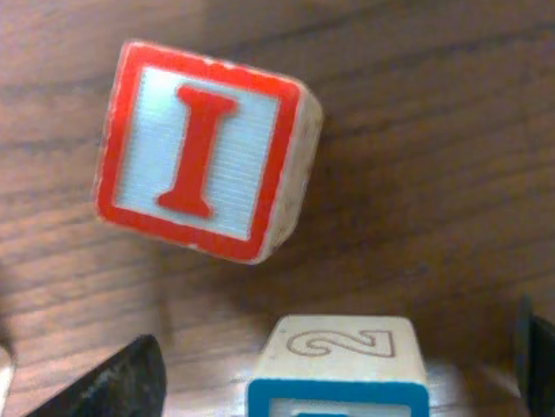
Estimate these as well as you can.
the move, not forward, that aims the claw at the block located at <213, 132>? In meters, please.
left 0.017 metres, then up 0.053 metres
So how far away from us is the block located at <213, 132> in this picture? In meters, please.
0.068 metres
